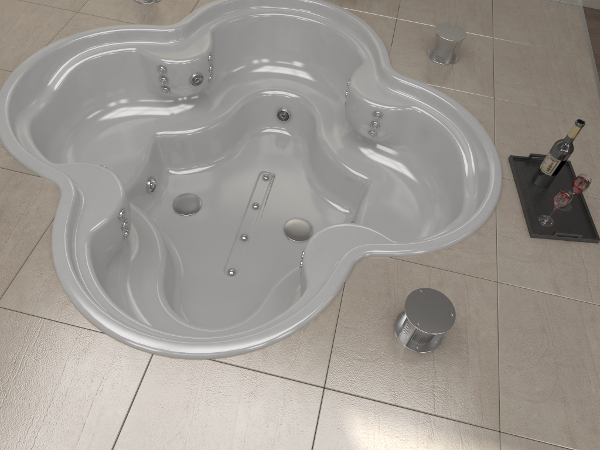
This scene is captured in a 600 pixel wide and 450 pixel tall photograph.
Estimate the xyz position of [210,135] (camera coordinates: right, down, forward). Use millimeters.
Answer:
(-466, -466, 2692)

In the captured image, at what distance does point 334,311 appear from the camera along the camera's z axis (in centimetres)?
163

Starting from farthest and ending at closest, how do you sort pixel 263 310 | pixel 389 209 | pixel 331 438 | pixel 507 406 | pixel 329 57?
pixel 329 57 → pixel 389 209 → pixel 263 310 → pixel 507 406 → pixel 331 438

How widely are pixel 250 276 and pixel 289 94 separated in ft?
3.53

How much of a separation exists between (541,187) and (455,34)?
0.86m

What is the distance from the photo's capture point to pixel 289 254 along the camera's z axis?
2513 mm

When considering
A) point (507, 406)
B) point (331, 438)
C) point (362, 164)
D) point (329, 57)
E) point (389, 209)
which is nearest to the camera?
point (331, 438)

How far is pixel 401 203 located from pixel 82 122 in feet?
5.19

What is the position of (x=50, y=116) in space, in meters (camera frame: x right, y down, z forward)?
(-1.12, -0.48, 2.32)

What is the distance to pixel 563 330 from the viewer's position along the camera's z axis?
65.1 inches

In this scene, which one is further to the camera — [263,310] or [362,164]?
[362,164]

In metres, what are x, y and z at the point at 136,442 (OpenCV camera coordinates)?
(-0.42, 0.56, 1.35)

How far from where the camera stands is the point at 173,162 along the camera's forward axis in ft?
8.98

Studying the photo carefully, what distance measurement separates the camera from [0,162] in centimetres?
188

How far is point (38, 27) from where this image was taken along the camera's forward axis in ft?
7.82

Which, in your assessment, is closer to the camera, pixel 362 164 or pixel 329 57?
pixel 362 164

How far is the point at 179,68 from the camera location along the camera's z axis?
243 centimetres

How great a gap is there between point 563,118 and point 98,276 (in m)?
2.05

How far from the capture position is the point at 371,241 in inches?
73.4

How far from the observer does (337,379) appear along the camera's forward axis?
4.90 ft

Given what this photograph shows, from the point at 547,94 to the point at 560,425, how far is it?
1.56m

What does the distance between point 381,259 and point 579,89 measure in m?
1.46

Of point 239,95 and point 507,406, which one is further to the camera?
point 239,95
